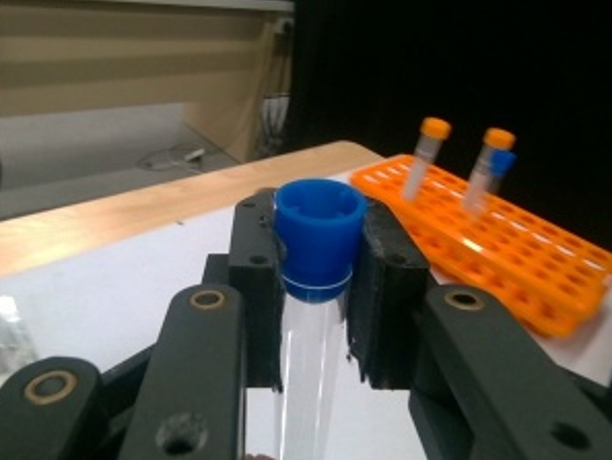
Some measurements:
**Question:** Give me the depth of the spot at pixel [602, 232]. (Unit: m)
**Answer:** 0.99m

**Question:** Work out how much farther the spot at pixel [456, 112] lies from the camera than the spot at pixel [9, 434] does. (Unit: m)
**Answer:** 1.17m

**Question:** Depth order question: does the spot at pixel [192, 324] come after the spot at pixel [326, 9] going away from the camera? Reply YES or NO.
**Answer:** NO

